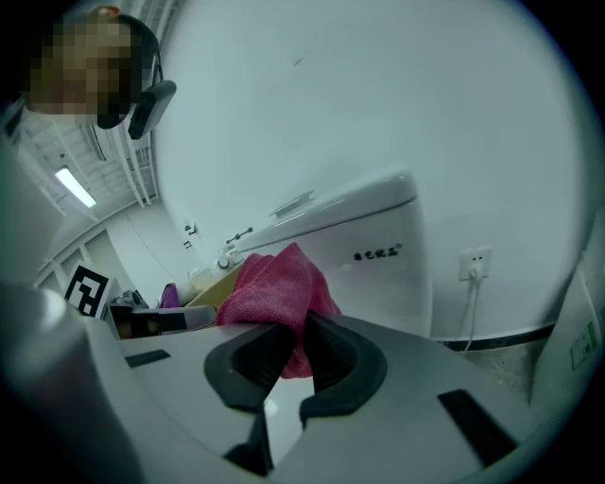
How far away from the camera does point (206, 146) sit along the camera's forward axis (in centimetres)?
56.6

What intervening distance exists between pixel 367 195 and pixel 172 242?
12.674 ft

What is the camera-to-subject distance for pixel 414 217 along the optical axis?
100 mm

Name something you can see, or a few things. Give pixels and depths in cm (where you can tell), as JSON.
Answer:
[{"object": "wall socket", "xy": [476, 260]}, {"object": "tank", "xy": [369, 246], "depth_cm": 13.2}, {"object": "cloth", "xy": [274, 284], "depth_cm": 10.1}]

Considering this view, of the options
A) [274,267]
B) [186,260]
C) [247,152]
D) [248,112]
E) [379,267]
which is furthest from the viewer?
[186,260]

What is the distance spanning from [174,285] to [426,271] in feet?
1.84

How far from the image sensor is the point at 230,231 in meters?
0.82

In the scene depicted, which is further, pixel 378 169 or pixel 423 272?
pixel 378 169

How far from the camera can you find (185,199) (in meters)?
1.17

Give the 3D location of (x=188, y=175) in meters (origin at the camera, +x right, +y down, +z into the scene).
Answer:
(-0.855, -0.485, 0.870)

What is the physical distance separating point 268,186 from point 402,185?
44.0 centimetres

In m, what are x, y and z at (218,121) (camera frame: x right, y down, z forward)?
(-0.337, -0.485, 0.440)

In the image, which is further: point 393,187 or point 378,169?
point 378,169

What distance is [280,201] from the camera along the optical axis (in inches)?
18.58

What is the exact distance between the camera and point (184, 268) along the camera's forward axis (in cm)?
270.1

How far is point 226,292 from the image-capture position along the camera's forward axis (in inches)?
15.02

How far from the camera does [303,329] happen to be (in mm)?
94

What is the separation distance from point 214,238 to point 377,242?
4.126 ft
